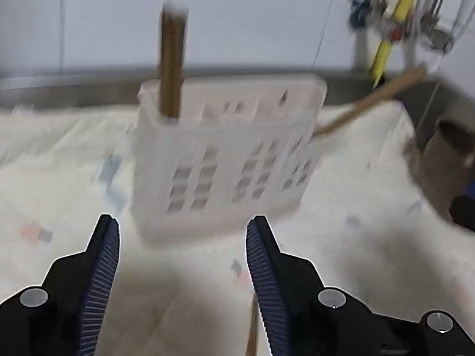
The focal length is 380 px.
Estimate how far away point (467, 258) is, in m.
0.36
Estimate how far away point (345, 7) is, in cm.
45.6
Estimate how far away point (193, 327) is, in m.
0.28
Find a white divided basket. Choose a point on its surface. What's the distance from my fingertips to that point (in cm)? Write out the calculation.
Where the fingertips would meet: at (182, 228), depth ~ 13.1 cm
White divided basket: at (238, 156), depth ~ 31.1 cm
Ahead = object depth - fingertip depth = 31.1 - 13.1 = 18.0 cm
Right of the fingertips ~ 4.7 cm
Down from the fingertips ~ -1.3 cm
Distance = sqrt(ahead**2 + right**2 + down**2) = sqrt(18.0**2 + 4.7**2 + (-1.3)**2) = 18.6 cm
